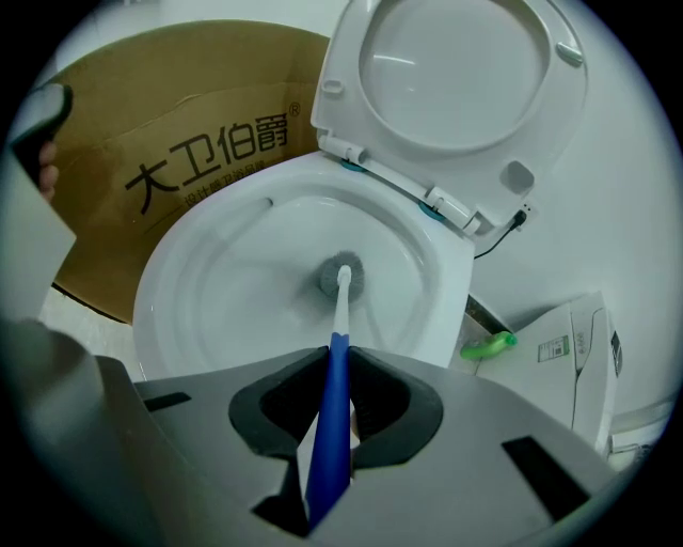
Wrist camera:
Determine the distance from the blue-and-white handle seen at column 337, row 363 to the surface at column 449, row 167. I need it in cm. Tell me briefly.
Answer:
Roughly 26.1 centimetres in a straight line.
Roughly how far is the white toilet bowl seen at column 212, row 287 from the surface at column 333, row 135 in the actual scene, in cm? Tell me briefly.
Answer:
Straight line: 31.3 centimetres.
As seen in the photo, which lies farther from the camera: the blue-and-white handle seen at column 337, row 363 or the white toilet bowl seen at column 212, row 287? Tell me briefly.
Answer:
the white toilet bowl
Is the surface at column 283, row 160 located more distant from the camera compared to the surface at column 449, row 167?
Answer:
yes
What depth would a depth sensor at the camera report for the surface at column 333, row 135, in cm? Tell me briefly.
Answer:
23.1 centimetres or so.
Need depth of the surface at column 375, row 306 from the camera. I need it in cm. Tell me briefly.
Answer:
27.0 centimetres.
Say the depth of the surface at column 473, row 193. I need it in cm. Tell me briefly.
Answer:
I'd say 17.2 centimetres.
